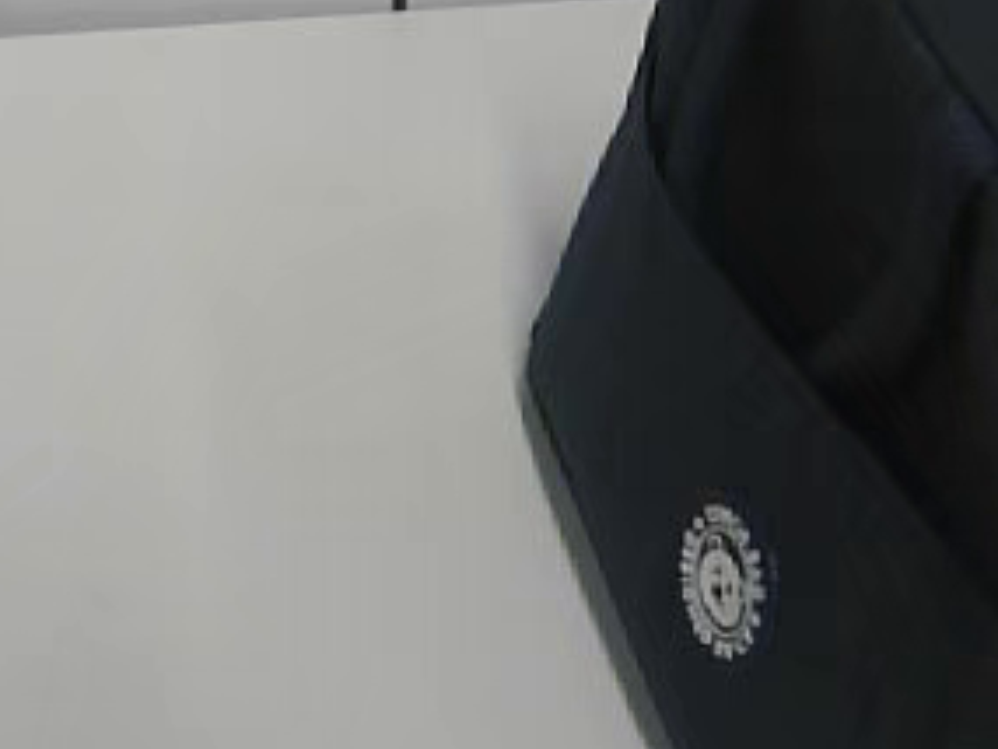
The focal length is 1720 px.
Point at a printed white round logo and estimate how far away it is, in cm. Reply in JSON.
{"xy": [723, 568], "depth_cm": 38.9}
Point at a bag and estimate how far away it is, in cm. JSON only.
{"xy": [964, 355], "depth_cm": 31.7}
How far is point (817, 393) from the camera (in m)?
0.360
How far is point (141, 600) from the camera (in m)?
0.458
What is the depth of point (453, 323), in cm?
54.7
